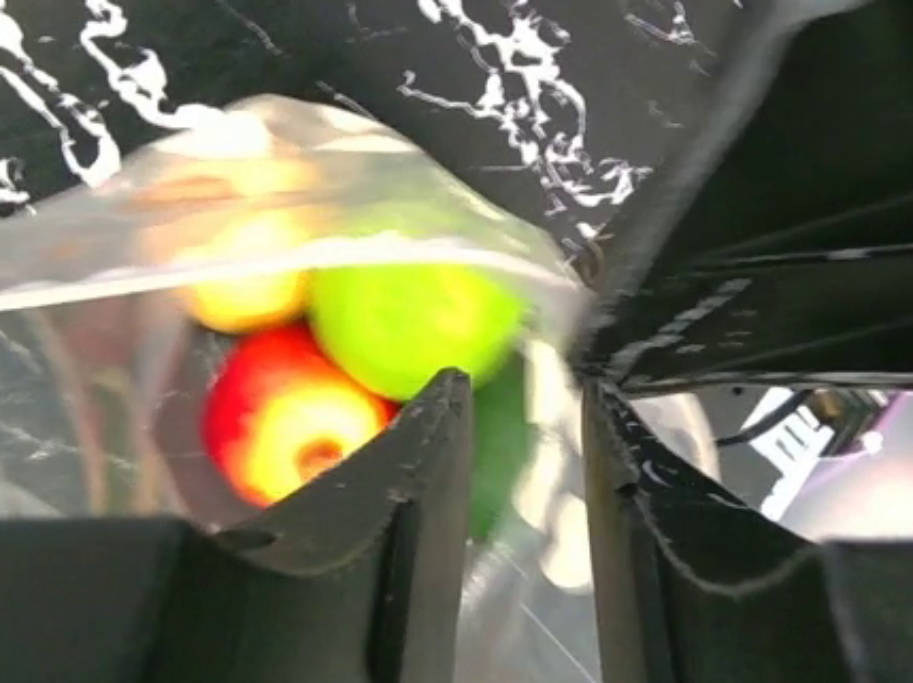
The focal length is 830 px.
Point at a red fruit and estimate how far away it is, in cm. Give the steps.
Pixel: (286, 418)
Edges: (224, 472), (331, 365)
Apparent size = sqrt((331 - 224)^2 + (472 - 365)^2) = 151 px
Physical size ≈ 5.7 cm
Distance = focal length * physical size / apparent size = 830 * 5.7 / 151 = 31.3 cm
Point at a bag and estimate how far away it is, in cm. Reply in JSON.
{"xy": [50, 360], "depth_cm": 33.7}
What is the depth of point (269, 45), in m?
0.392
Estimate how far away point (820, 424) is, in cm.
45.3
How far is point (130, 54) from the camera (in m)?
0.371
